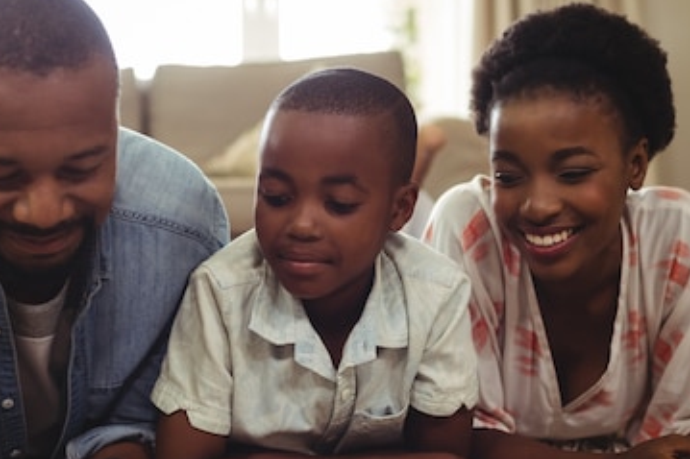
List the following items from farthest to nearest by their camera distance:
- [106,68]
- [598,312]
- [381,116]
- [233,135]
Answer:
[233,135] > [598,312] > [381,116] > [106,68]

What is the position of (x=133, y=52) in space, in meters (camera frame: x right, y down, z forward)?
(-0.95, -0.80, 4.07)

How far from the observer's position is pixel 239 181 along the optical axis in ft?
8.62

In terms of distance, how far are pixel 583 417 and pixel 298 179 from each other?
553 mm

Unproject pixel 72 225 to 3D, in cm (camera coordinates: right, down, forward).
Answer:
(-27, 0, 87)

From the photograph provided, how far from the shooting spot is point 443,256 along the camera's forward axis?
1145 mm

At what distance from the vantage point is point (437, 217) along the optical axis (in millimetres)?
1339

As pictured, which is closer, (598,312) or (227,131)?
(598,312)

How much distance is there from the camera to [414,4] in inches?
170

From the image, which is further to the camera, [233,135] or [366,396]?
[233,135]

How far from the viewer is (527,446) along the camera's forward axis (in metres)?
1.11

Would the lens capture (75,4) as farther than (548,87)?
No

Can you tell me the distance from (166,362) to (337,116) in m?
0.34

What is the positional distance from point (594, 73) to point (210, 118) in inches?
80.1

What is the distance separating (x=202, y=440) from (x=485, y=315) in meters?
0.45

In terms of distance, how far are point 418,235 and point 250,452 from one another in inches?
48.6

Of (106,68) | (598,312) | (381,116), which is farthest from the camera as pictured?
(598,312)

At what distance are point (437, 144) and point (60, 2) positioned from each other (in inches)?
60.6

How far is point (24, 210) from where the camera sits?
2.70 ft

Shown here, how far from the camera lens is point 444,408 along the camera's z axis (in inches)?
41.8

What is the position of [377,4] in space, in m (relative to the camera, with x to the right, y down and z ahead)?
(0.15, -1.06, 4.33)

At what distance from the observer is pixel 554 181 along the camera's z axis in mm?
1125

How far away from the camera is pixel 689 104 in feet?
14.7
